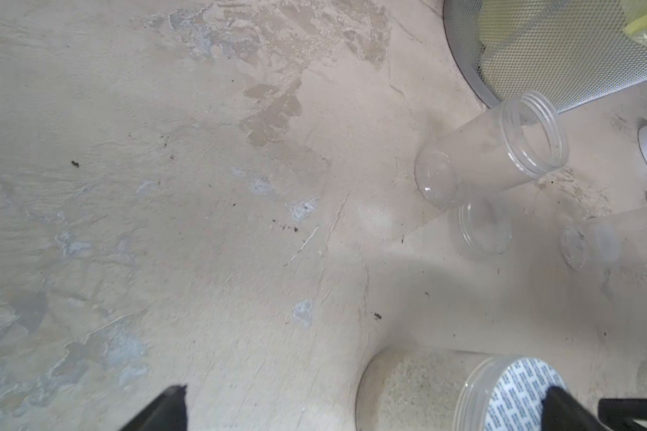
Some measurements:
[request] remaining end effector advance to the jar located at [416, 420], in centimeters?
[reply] 6.5 centimeters
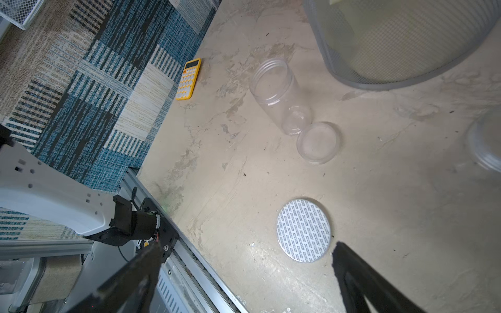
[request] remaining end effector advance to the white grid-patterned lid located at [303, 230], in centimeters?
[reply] 13.3 centimeters
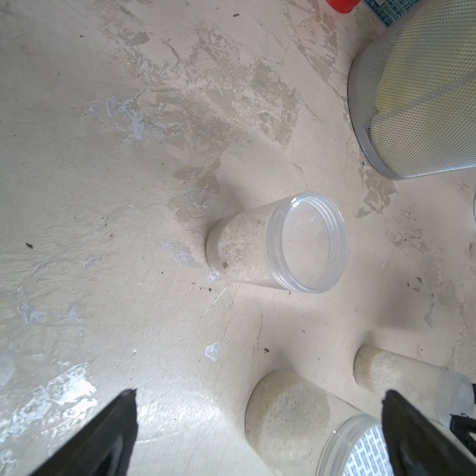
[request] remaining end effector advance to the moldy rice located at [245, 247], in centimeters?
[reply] 10.8 centimeters
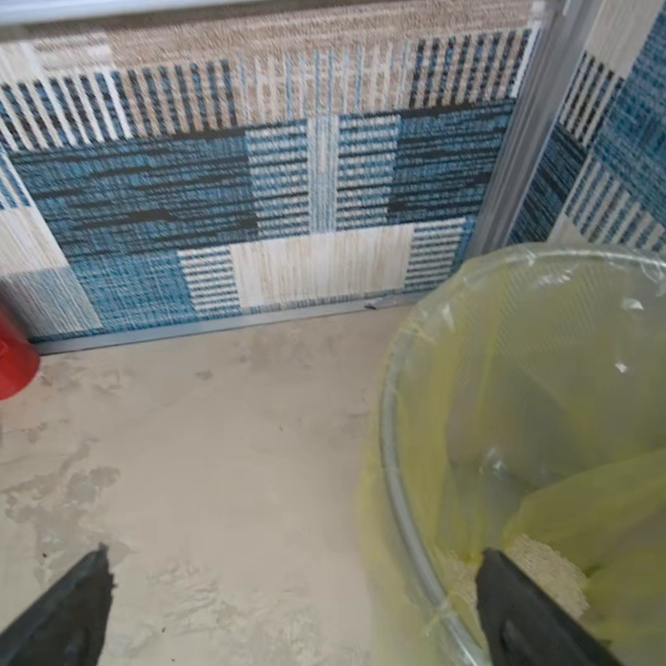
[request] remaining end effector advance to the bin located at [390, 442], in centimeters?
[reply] 9.1 centimeters
